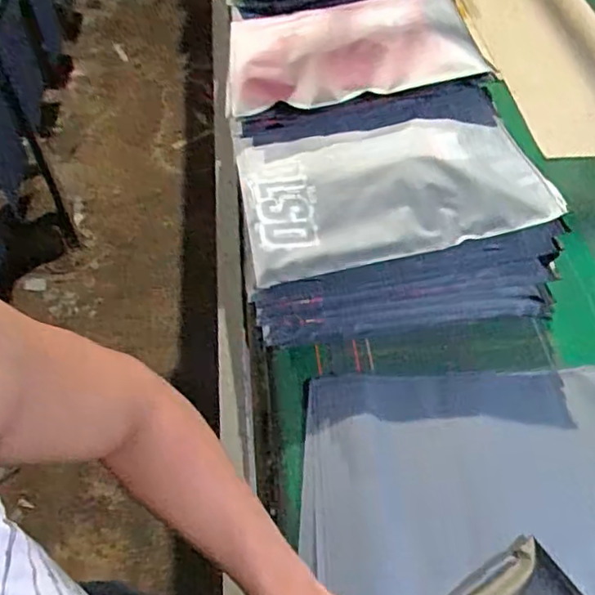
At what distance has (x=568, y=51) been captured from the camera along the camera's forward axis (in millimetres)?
1235

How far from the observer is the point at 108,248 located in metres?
2.005

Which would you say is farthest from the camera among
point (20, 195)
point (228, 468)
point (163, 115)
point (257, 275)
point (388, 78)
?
point (163, 115)

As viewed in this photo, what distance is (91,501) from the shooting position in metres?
1.494

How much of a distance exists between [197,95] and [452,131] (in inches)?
83.57

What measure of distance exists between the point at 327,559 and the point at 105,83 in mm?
2456

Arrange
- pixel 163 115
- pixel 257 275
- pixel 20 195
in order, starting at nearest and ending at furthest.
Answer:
1. pixel 257 275
2. pixel 20 195
3. pixel 163 115

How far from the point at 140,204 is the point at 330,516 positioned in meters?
1.685

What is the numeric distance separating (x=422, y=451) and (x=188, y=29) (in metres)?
2.412

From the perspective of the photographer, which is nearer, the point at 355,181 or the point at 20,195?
the point at 355,181

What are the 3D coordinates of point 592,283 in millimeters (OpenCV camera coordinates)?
(377, -18, 779)

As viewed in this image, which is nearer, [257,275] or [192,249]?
[257,275]

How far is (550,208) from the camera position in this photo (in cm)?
66.0

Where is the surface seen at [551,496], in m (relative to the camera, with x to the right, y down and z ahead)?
(0.263, 0.206, 0.630)

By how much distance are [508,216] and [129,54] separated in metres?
2.442

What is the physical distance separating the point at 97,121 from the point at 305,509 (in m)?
2.184

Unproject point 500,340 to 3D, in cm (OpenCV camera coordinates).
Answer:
(24.3, 5.1, 72.8)

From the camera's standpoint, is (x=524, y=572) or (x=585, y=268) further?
(x=585, y=268)

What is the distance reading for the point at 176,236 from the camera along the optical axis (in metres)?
2.072

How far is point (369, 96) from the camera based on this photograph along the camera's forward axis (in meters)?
0.780

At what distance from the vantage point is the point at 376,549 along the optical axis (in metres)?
0.628

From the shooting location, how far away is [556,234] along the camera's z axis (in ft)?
2.158

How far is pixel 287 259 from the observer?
67.0 cm
